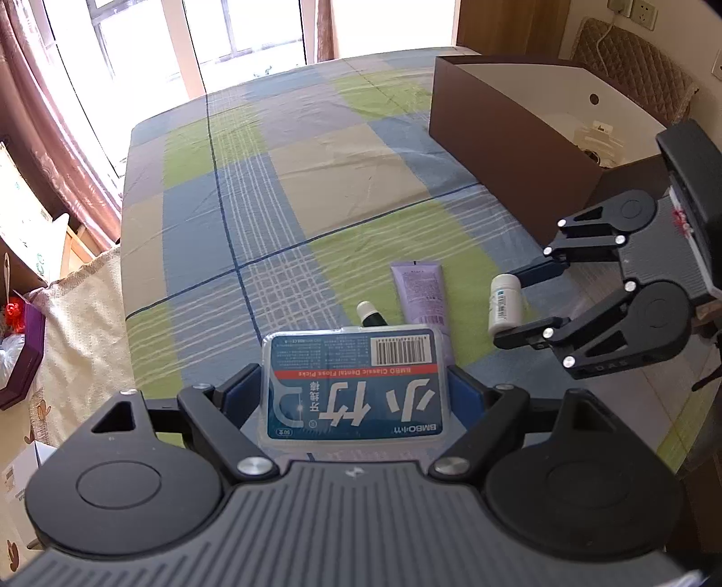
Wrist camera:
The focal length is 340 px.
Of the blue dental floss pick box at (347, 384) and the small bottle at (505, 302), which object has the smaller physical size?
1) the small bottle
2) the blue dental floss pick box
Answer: 1)
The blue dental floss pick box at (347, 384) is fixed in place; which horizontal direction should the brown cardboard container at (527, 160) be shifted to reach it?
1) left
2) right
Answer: 1)
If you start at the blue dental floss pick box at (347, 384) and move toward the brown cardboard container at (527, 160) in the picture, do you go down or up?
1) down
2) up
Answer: 2)
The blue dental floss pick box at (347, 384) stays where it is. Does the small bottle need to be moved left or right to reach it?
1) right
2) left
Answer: 2)
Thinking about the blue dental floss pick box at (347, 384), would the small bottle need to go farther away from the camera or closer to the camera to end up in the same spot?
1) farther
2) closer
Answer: 2)
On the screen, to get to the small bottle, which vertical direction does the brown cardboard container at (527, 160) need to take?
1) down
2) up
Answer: 1)
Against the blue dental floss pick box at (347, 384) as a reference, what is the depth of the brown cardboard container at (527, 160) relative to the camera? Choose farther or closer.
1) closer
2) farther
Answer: 2)
